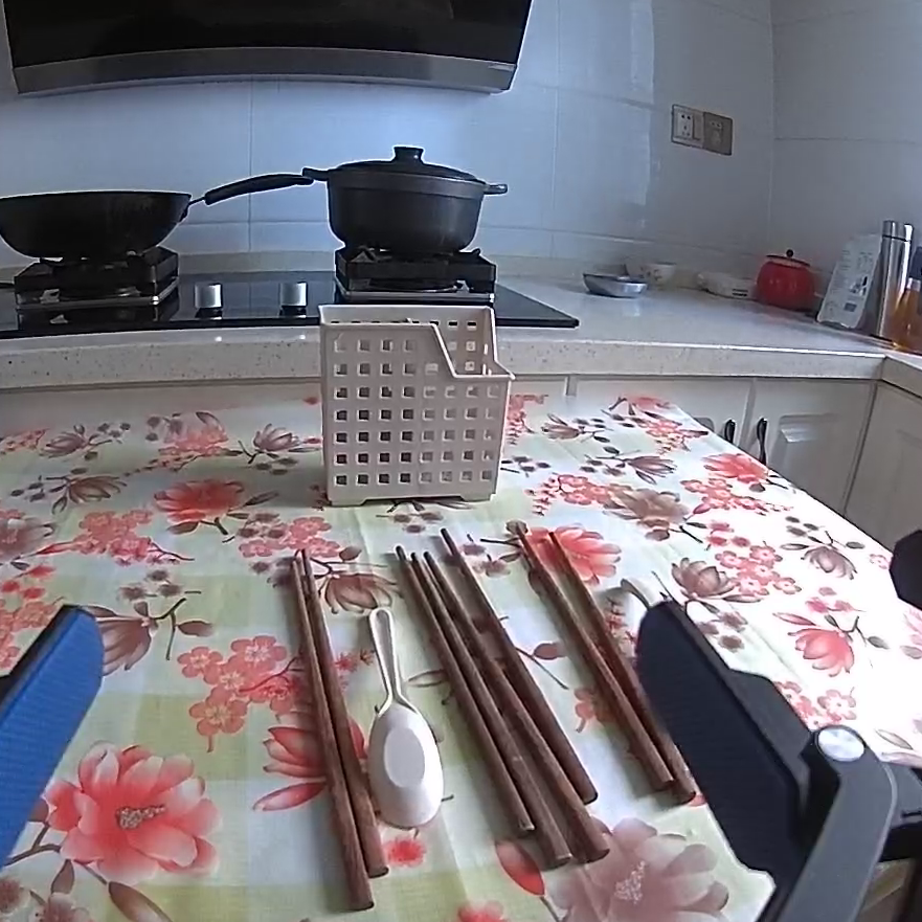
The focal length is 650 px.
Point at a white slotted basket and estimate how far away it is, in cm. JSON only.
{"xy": [409, 415], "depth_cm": 49.8}
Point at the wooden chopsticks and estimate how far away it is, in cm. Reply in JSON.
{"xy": [488, 706], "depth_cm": 30.2}
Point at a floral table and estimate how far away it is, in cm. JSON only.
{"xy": [81, 535], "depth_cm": 45.7}
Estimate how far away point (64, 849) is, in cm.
20.9
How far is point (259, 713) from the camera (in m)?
0.30
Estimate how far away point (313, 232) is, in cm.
119.1
